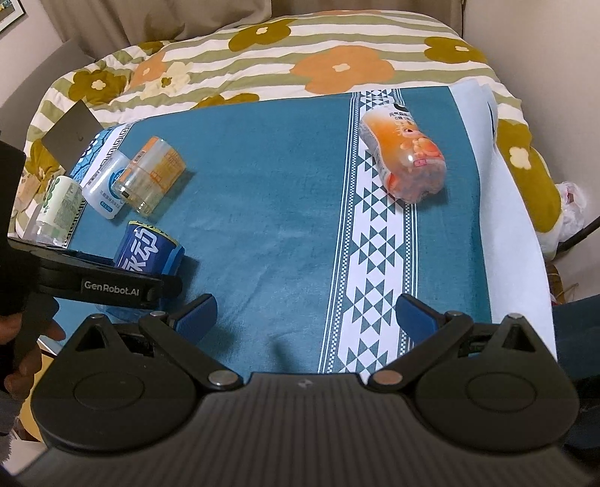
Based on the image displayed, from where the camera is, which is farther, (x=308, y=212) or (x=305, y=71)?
(x=305, y=71)

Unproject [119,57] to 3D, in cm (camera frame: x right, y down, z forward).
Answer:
(-103.0, -96.5, 108.0)

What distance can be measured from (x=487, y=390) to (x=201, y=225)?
0.284 metres

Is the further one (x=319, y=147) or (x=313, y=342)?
(x=319, y=147)

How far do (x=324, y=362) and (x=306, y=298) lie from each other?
0.055 m

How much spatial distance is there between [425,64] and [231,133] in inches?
25.48

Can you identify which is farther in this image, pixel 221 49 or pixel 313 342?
pixel 221 49

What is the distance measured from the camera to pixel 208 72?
86.3 centimetres

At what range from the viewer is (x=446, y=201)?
243 mm

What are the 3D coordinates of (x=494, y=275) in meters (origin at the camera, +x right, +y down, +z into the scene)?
(0.135, 0.032, 0.163)

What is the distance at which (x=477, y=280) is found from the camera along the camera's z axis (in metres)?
0.200

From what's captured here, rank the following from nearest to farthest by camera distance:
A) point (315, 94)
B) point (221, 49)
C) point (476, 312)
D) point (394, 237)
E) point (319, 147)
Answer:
point (476, 312), point (394, 237), point (319, 147), point (315, 94), point (221, 49)

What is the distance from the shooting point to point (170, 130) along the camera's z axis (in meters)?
0.387

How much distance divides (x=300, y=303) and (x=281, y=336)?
3.1cm

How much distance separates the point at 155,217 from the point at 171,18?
1.545 m

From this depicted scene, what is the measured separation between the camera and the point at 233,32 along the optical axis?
3.162 feet

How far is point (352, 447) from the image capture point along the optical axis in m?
0.037

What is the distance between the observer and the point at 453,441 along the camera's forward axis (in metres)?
0.034

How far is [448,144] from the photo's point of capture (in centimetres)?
27.7

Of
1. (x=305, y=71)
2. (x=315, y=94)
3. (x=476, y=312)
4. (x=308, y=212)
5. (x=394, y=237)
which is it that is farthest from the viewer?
(x=305, y=71)

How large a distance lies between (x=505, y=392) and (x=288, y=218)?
0.238 metres

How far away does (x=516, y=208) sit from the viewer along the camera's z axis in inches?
6.44

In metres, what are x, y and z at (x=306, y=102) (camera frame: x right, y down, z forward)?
(0.003, -0.175, 0.355)
